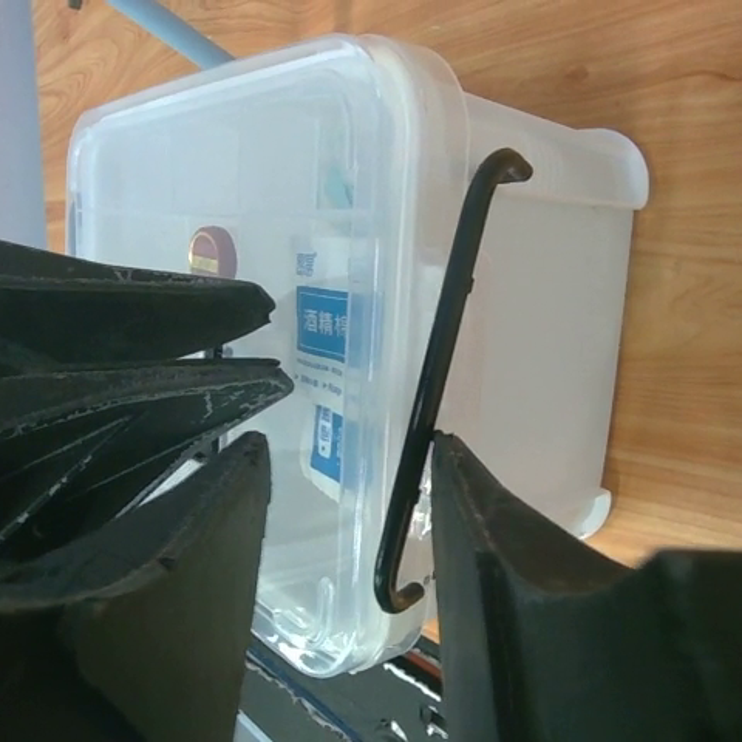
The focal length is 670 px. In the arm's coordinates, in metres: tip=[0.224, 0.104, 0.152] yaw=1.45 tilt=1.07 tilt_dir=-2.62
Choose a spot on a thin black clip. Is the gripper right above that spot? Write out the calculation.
Thin black clip: at (503, 169)
Going straight down, the gripper lands at: (466, 422)
Error right in the image ≈ 0.020 m
Error up in the image ≈ 0.062 m
Image right, in the arm's axes = (cos(yaw), sin(yaw)) = (cos(1.45), sin(1.45)) = (0.121, 0.993)
Image up, in the arm's axes = (-sin(yaw), cos(yaw)) = (-0.993, 0.121)
Move = error right × image right + error up × image up = 0.020 × (0.121, 0.993) + 0.062 × (-0.993, 0.121) = (-0.059, 0.027) m
New position = tip + move = (0.224, 0.104) + (-0.059, 0.027) = (0.165, 0.131) m
Distance to move = √((-0.059)² + 0.027²) = 0.065 m
Lined up (within 0.02 m)? 0.065 ≥ 0.02, so no
